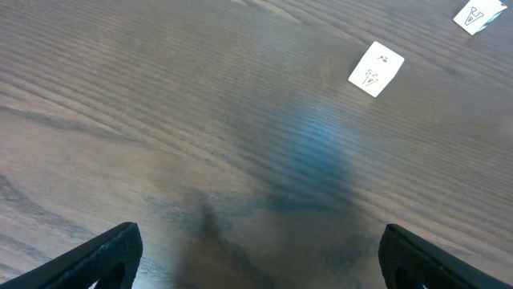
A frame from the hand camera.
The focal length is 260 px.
To aim directly at the cube at pixel 478,17, the end effector must shift, in its own camera frame, up.
Horizontally, the cube at pixel 478,17 is offset from the gripper to the right.
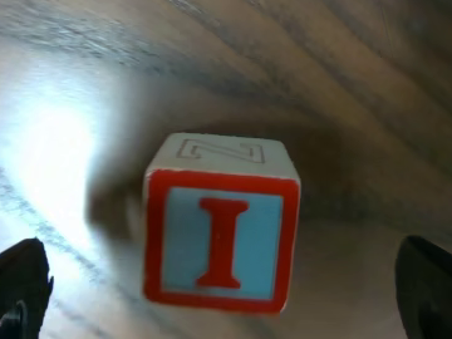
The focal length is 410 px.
To aim directly at the cube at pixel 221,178, the end effector must shift, in its own camera frame, up.
